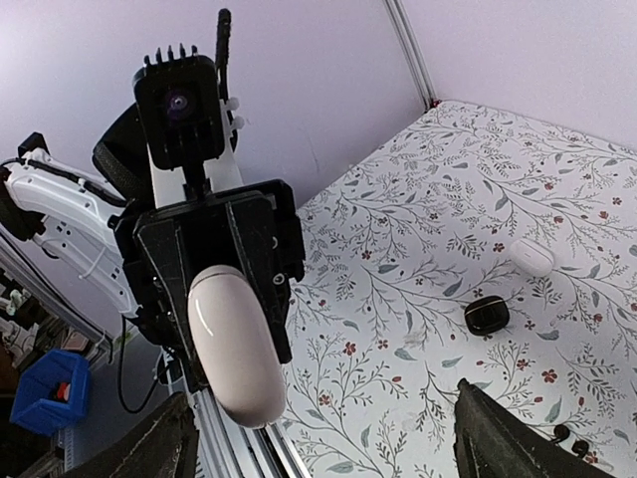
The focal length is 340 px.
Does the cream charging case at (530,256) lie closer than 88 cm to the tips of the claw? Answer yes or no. yes
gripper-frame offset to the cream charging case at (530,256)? 26.5 cm to the right; 9.3 cm down; 26.2 cm forward
